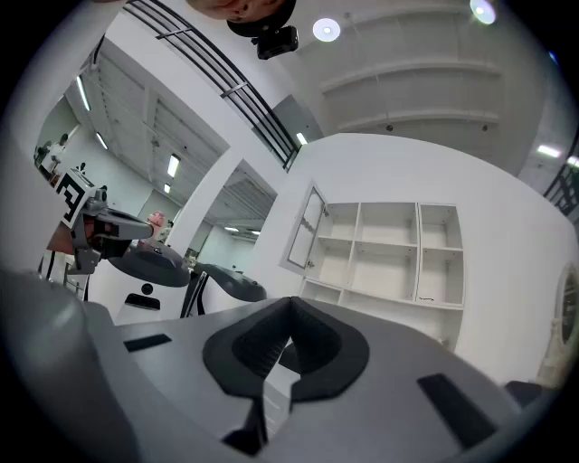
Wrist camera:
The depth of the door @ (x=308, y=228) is 93 centimeters.
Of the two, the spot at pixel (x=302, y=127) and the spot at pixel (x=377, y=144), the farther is the spot at pixel (x=302, y=127).
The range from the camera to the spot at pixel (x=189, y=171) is 272 centimeters.
